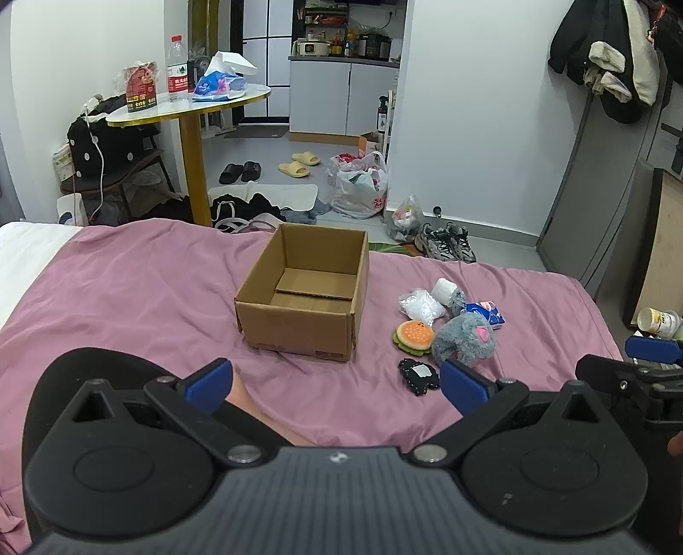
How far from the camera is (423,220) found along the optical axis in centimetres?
142.0

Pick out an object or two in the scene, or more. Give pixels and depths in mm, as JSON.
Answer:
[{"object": "pink bedspread", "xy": [128, 290], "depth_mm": 505}]

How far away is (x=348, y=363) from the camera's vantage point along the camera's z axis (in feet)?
1.417

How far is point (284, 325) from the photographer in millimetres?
389

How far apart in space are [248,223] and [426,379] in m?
1.092

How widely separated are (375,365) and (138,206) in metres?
1.453

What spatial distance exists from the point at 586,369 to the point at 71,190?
159.6cm

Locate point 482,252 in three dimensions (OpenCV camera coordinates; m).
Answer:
(0.723, -0.165, 1.464)

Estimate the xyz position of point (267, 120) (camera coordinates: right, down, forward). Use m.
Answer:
(-0.689, -1.636, 2.801)

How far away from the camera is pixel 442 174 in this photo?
4.582ft

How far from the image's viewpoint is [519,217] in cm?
146.3

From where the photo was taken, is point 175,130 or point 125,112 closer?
point 125,112

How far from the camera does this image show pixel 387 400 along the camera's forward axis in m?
0.387

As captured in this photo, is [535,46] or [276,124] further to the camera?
[276,124]

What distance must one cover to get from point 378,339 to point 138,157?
4.292 ft

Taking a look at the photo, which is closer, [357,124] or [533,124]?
[533,124]

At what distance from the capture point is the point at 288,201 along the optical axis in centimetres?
165.4

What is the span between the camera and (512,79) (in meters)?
1.006
